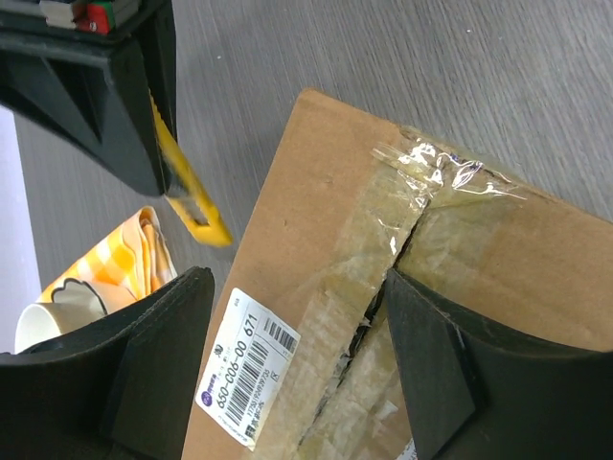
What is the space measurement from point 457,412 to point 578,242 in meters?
0.067

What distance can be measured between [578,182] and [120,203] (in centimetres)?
40.8

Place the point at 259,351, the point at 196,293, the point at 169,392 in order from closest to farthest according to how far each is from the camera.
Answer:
the point at 169,392 → the point at 196,293 → the point at 259,351

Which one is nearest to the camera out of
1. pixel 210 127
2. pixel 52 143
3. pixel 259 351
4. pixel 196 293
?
pixel 196 293

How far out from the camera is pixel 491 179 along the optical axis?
12.5 cm

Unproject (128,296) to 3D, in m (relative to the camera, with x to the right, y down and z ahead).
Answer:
(-0.179, 0.065, 0.376)

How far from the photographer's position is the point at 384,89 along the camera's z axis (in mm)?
242

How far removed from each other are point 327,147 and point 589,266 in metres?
0.102

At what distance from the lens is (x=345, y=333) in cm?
15.7

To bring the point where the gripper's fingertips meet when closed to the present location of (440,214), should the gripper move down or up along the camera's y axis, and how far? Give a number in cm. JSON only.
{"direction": "up", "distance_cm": 2.5}

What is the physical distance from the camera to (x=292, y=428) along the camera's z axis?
0.174 m

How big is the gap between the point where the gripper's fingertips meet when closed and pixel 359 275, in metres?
0.025

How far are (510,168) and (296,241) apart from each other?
0.417 ft

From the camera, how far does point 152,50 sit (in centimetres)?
15.8

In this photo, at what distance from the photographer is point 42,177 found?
0.514 metres

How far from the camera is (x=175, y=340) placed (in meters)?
0.105

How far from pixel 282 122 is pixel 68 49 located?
0.179 m

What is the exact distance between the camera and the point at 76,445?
0.212 ft

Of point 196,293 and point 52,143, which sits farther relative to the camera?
point 52,143

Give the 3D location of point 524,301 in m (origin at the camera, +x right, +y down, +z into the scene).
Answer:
(0.070, 0.022, 0.120)

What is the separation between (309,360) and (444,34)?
19.9cm

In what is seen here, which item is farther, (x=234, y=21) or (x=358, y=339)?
(x=234, y=21)

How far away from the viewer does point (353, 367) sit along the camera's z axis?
155 millimetres

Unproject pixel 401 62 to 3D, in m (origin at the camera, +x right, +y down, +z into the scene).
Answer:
(0.059, -0.107, 0.235)

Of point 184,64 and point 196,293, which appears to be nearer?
point 196,293

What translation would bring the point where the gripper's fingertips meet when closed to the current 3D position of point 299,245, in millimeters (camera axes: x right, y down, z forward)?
(0, -12, 19)

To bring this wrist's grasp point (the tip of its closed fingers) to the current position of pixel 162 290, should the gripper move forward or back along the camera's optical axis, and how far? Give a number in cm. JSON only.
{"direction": "back", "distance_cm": 3.4}
